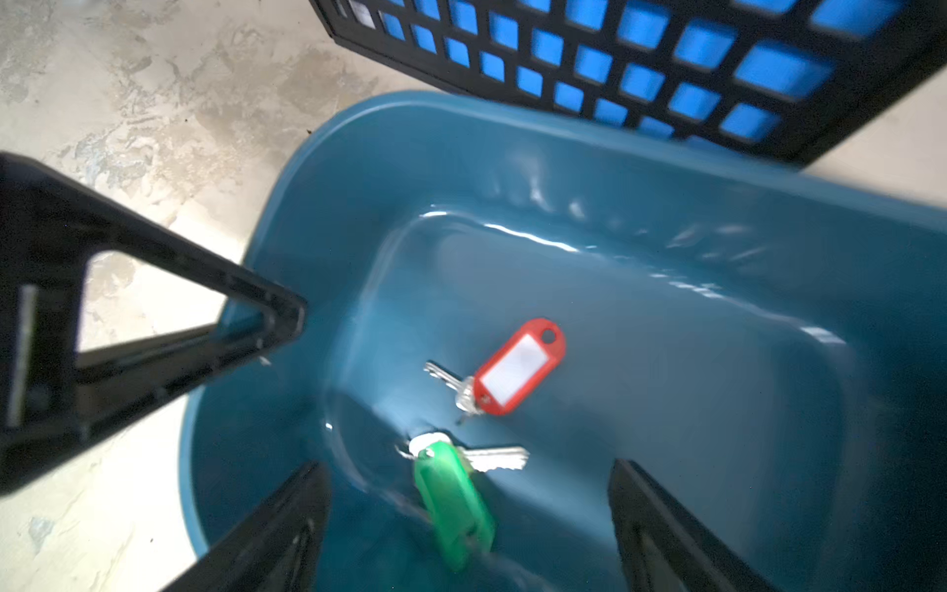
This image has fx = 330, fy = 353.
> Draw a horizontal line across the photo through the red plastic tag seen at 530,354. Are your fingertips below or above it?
In the photo, the fingertips are below the red plastic tag seen at 530,354.
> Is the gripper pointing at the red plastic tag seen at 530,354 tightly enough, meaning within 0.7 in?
No.
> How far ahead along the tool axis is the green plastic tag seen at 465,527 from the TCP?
About 2.7 cm along the axis.
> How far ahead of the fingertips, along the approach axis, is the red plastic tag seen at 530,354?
The red plastic tag seen at 530,354: 6.8 cm.
